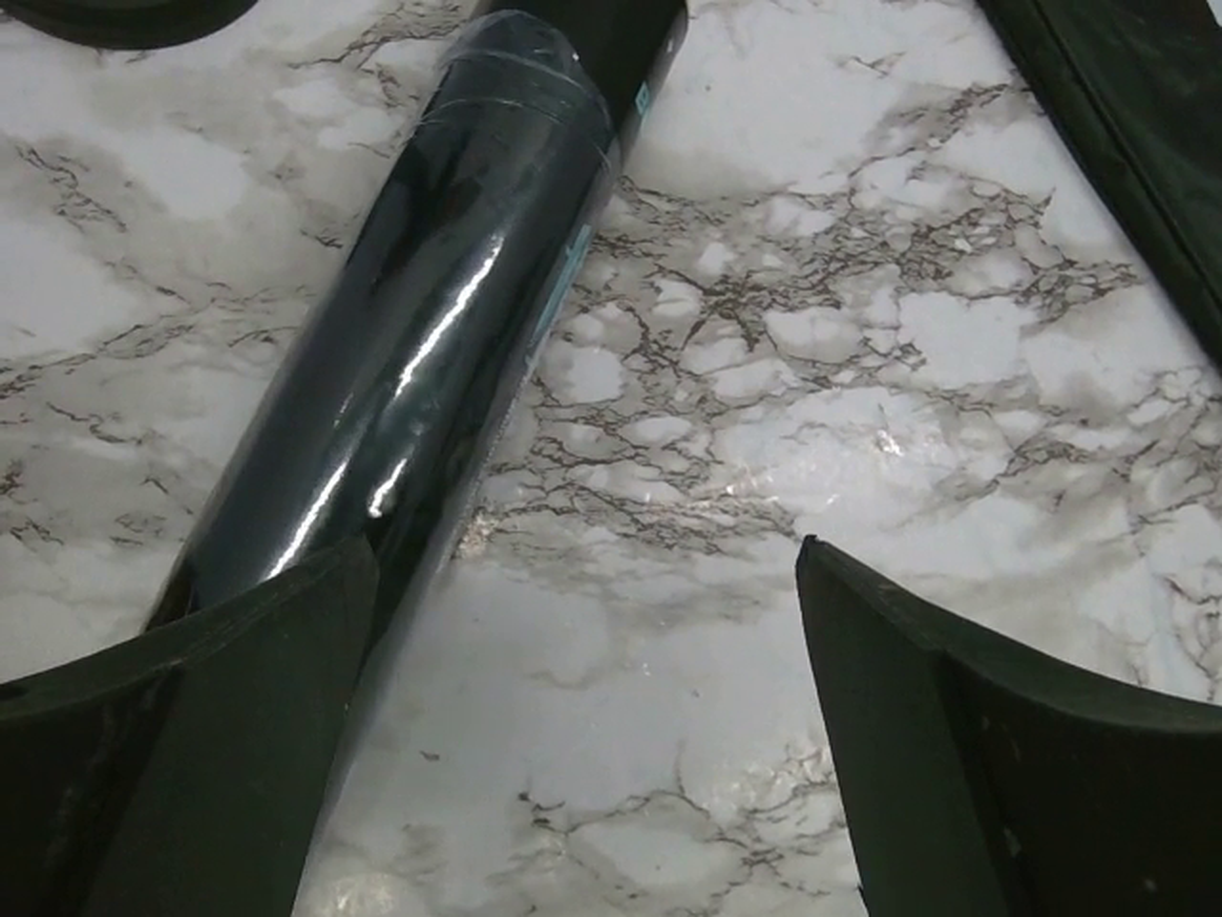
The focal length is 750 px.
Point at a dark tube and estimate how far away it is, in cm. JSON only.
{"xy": [384, 411], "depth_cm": 19.4}
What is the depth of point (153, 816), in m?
0.08
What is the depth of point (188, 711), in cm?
8.6
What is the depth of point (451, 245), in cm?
20.5
